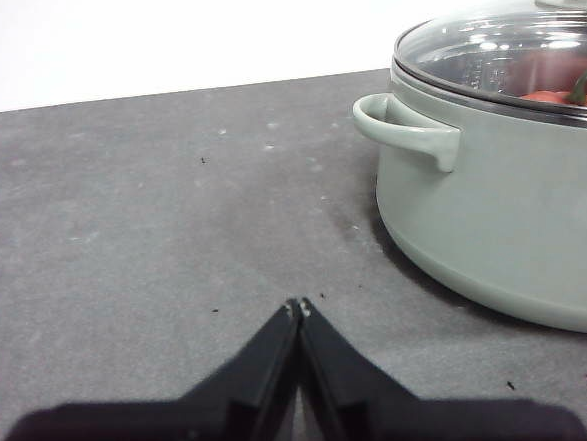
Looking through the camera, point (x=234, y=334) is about 28.4 centimetres away.
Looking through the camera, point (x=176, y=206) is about 42.2 centimetres away.
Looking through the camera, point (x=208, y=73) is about 73.1 centimetres away.
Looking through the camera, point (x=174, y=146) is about 54.2 centimetres away.
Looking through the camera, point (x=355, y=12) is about 73.4 centimetres away.
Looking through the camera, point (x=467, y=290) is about 27.7 centimetres away.
